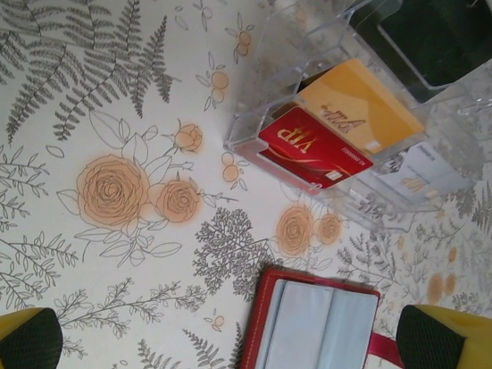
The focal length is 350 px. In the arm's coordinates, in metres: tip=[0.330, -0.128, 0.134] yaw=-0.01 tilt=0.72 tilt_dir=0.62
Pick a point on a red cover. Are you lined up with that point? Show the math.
Red cover: pixel (386, 347)
Going straight down, the gripper lands at: (101, 250)
Offset right in the picture ≈ 0.261 m
Offset up in the picture ≈ -0.127 m
Picture right, in the arm's axes = (cos(yaw), sin(yaw)) = (cos(-0.01), sin(-0.01)) = (1.000, -0.010)
Picture up, in the arm's axes = (-sin(yaw), cos(yaw)) = (0.010, 1.000)
Move = offset right × picture right + offset up × picture up = 0.261 × (1.000, -0.010) + (-0.127) × (0.010, 1.000) = (0.260, -0.130) m
Target = tip + move = (0.330, -0.128) + (0.260, -0.130) = (0.590, -0.258) m
Length of the move = √(0.260² + (-0.130)²) = 0.291 m
Lined up (within 0.02 m)? 0.291 ≥ 0.02, so no
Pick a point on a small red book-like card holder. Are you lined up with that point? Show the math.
Small red book-like card holder: pixel (311, 339)
Going straight down, the gripper lands at: (101, 250)
Offset right in the picture ≈ 0.160 m
Offset up in the picture ≈ -0.093 m
Picture right, in the arm's axes = (cos(yaw), sin(yaw)) = (cos(-0.01), sin(-0.01)) = (1.000, -0.010)
Picture up, in the arm's axes = (-sin(yaw), cos(yaw)) = (0.010, 1.000)
Move = offset right × picture right + offset up × picture up = 0.160 × (1.000, -0.010) + (-0.093) × (0.010, 1.000) = (0.159, -0.095) m
Target = tip + move = (0.330, -0.128) + (0.159, -0.095) = (0.489, -0.223) m
Length of the move = √(0.159² + (-0.095)²) = 0.185 m
Lined up (within 0.02 m)? 0.185 ≥ 0.02, so no
